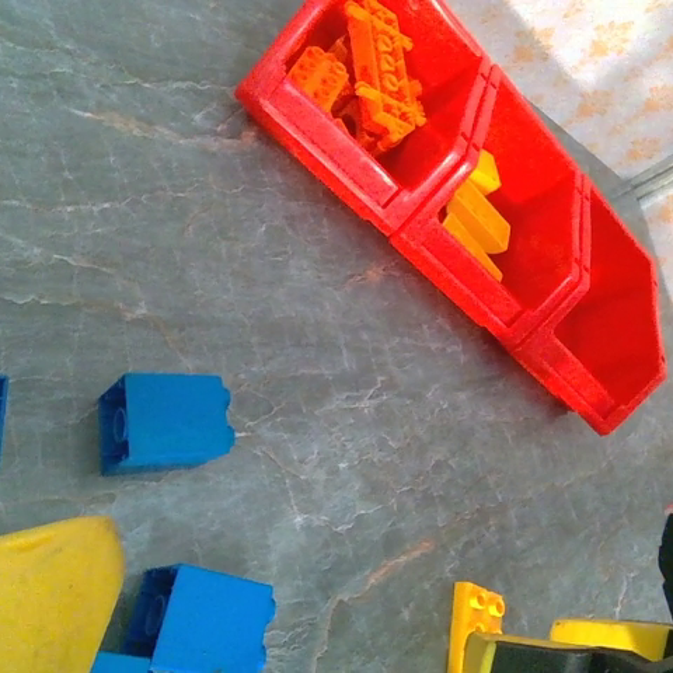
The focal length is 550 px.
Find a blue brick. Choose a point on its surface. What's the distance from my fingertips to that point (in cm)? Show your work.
Where the fingertips would meet: pixel (387, 541), depth ≈ 9.4 cm
Blue brick: pixel (164, 421), depth ≈ 20.2 cm
Ahead = object depth − fingertip depth = 20.2 − 9.4 = 10.8 cm
Right of the fingertips ≈ -8.0 cm
Down from the fingertips ≈ -0.4 cm
Distance = √(ahead² + right² + down²) = √(10.8² + (-8.0)² + (-0.4)²) = 13.4 cm
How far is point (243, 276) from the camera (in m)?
0.289
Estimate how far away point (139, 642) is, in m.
0.188
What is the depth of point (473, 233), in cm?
43.1
